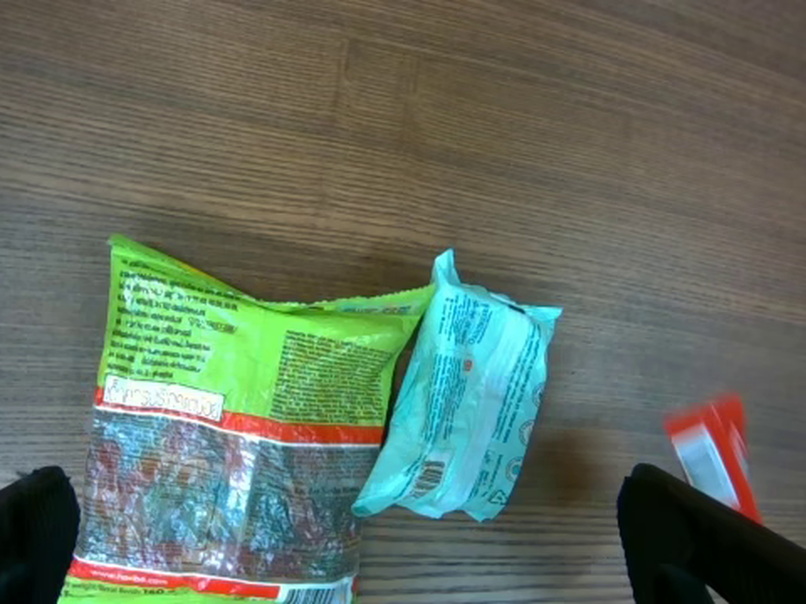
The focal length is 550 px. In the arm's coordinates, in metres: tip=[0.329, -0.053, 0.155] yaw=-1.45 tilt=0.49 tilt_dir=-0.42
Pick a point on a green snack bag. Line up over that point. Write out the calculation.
Green snack bag: pixel (242, 385)
Where the gripper would land: (260, 371)
Gap right in the image ≈ -0.008 m
Gap up in the image ≈ -0.006 m
Image right, in the arm's axes = (cos(yaw), sin(yaw)) = (cos(-1.45), sin(-1.45)) = (0.121, -0.993)
Image up, in the arm's axes = (-sin(yaw), cos(yaw)) = (0.993, 0.121)
Move = gap right * image right + gap up * image up = -0.008 * (0.121, -0.993) + (-0.006) * (0.993, 0.121) = (-0.007, 0.007) m
New position = tip + move = (0.329, -0.053) + (-0.007, 0.007) = (0.322, -0.046) m
Distance to move = sqrt((-0.007)^2 + 0.007^2) = 0.010 m
Already lined up (within 0.02 m)? 0.010 < 0.02, so yes
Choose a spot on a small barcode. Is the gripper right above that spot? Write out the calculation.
Small barcode: pixel (429, 479)
Where the gripper would land: (260, 371)
Gap right in the image ≈ 0.074 m
Gap up in the image ≈ -0.050 m
Image right, in the arm's axes = (cos(yaw), sin(yaw)) = (cos(-1.45), sin(-1.45)) = (0.121, -0.993)
Image up, in the arm's axes = (-sin(yaw), cos(yaw)) = (0.993, 0.121)
Move = gap right * image right + gap up * image up = 0.074 * (0.121, -0.993) + (-0.050) * (0.993, 0.121) = (-0.041, -0.080) m
New position = tip + move = (0.329, -0.053) + (-0.041, -0.080) = (0.288, -0.133) m
Distance to move = sqrt((-0.041)^2 + (-0.080)^2) = 0.090 m
Lined up (within 0.02 m)? 0.090 >= 0.02, so no
